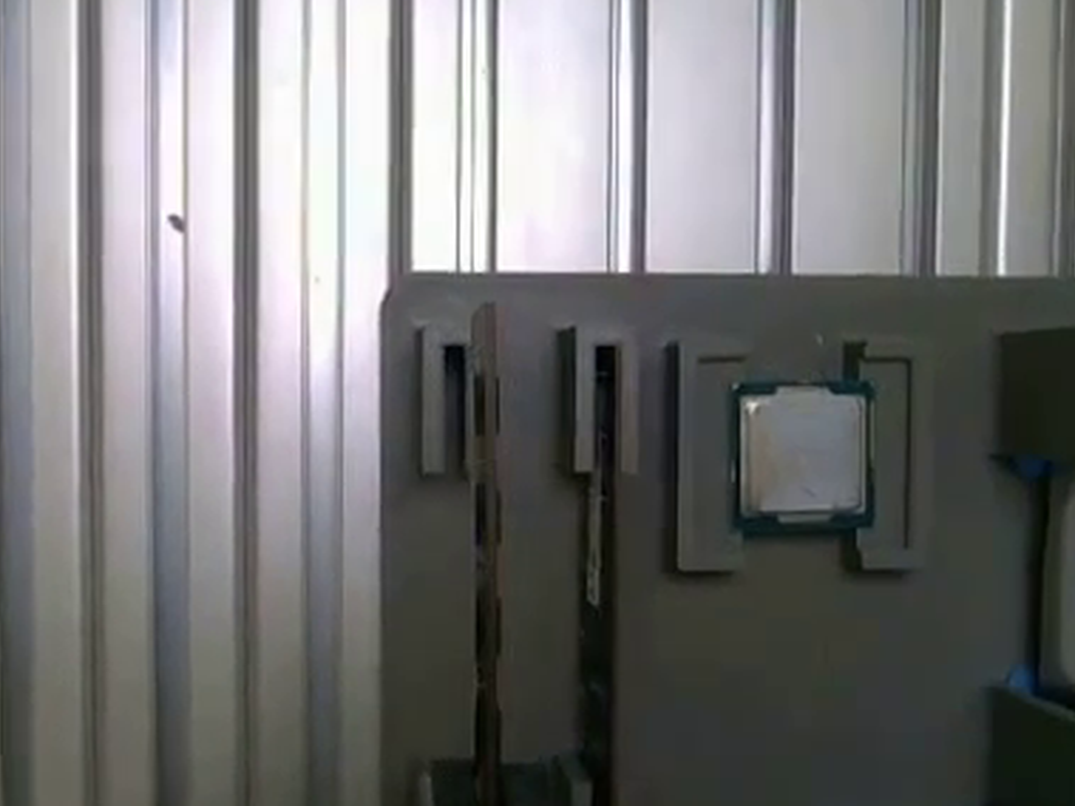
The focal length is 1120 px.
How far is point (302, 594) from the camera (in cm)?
29.1
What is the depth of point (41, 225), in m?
0.28
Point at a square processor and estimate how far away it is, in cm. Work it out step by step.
Pixel: (804, 466)
Edge pixels: (802, 384), (802, 529)
Size in pixels = 529 - 384 = 145 px
True size ≈ 3.6 cm
Depth = focal length · true size / size in pixels = 1120 · 3.6 / 145 = 27.8 cm
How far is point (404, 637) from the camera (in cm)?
28.5
